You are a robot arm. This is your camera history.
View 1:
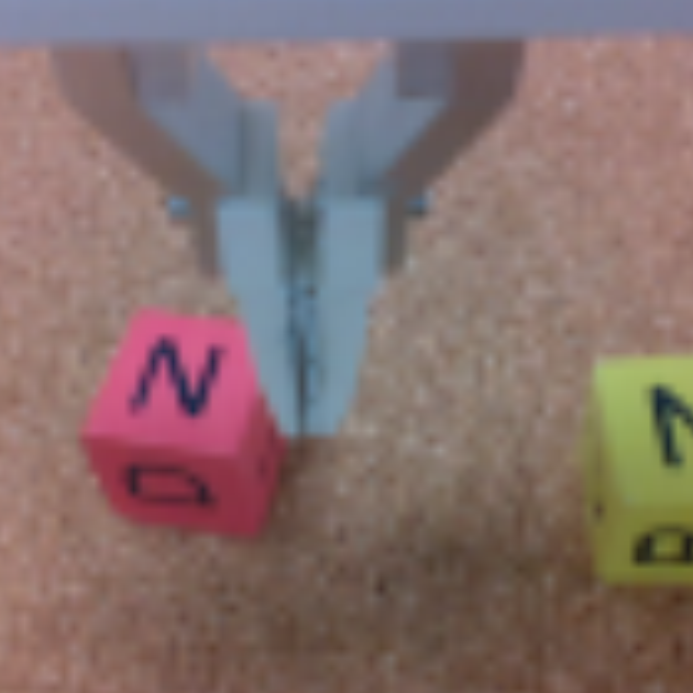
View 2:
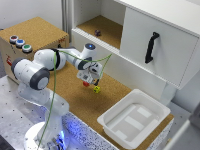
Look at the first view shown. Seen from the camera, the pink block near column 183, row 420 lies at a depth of 21.3cm.
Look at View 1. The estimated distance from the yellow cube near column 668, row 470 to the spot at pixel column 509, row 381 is 6.5cm.
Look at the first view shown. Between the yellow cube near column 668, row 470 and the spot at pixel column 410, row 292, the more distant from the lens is the spot at pixel column 410, row 292.
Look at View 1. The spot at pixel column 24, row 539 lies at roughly 24.0cm from the camera.
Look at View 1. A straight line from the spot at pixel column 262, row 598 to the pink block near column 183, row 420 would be 4.5cm long.
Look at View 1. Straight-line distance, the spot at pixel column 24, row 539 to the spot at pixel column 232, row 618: 5.4cm.
